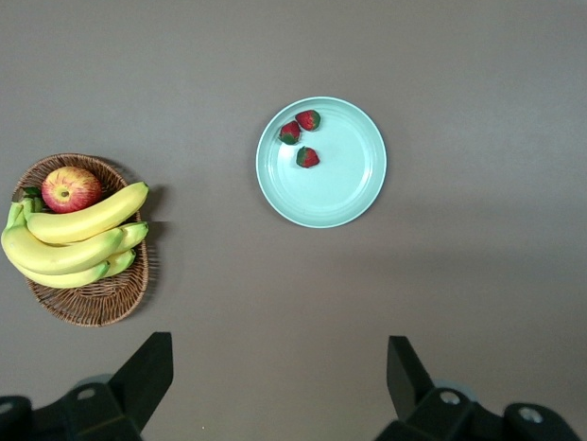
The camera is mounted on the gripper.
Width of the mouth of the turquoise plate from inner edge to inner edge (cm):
18.8
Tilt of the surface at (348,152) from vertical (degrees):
87
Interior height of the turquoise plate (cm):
1.8
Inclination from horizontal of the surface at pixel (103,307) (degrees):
35
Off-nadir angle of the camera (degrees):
9
